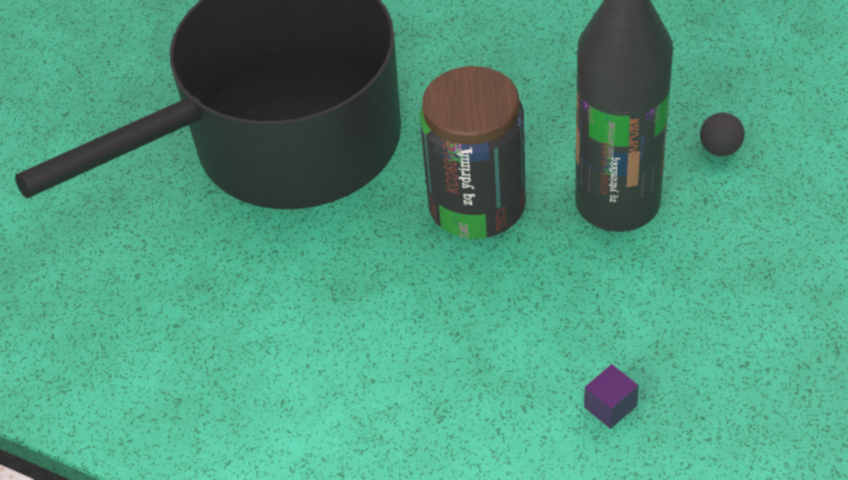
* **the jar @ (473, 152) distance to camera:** 1.25 meters.
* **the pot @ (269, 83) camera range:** 1.47 meters.
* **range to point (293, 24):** 1.46 meters.
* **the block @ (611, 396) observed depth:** 1.19 meters.
